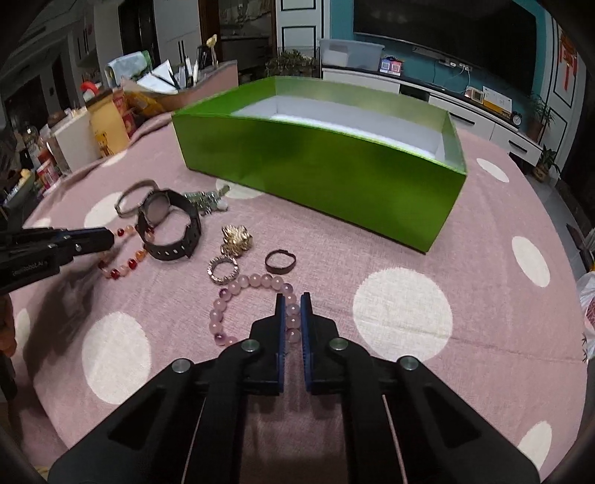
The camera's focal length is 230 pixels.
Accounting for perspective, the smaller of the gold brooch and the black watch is the gold brooch.
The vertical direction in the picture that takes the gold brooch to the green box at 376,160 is up.
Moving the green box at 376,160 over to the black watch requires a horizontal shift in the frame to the left.
